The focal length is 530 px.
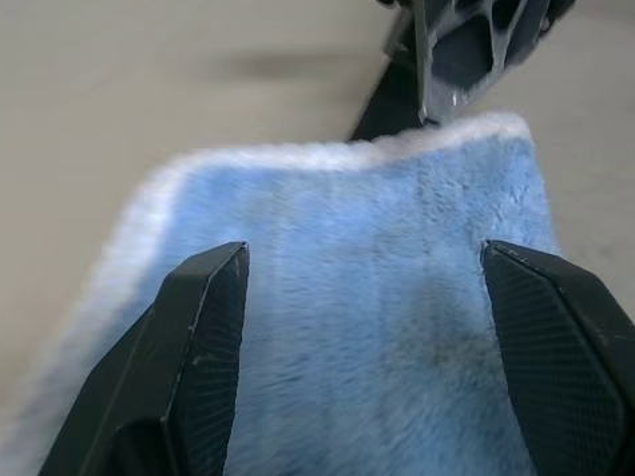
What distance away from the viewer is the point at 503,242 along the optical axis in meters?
0.098

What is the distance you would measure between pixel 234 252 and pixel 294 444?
0.121ft

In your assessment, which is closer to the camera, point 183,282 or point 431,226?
point 183,282

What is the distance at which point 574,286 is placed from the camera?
7.6 cm

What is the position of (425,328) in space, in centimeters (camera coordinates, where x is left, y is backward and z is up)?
(-2.2, -10.8, -1.8)

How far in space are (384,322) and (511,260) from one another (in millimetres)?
31

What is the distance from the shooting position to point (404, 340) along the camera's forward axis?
10.5 cm

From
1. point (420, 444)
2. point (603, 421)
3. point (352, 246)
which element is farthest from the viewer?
point (352, 246)

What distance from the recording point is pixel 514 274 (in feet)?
0.292

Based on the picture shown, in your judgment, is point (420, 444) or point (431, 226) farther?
point (431, 226)

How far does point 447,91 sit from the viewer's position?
110mm

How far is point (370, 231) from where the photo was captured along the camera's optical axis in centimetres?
13.1

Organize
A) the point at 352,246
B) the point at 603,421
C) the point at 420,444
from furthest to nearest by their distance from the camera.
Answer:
1. the point at 352,246
2. the point at 420,444
3. the point at 603,421

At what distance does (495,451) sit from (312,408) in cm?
3.3

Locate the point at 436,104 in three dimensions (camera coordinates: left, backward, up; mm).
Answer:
(-26, -112, 29)

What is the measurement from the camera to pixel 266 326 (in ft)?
0.376

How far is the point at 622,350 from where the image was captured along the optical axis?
0.066 m

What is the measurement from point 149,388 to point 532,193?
100 mm

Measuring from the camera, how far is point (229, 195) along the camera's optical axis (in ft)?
0.478

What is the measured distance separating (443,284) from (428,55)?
50 mm

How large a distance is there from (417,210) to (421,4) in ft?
0.159

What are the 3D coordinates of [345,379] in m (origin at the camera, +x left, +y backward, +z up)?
(-0.005, -0.098, -0.026)

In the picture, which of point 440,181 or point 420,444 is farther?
point 440,181
